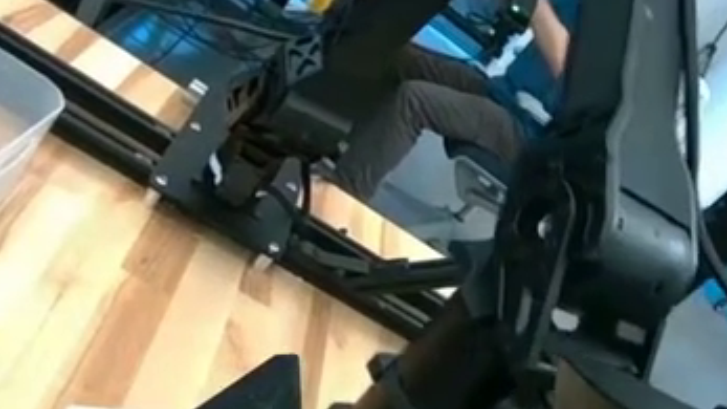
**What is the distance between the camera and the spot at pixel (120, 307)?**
About 46.5 cm.

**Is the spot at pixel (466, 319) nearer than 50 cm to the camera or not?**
Yes.

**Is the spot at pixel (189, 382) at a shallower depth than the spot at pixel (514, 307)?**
No.

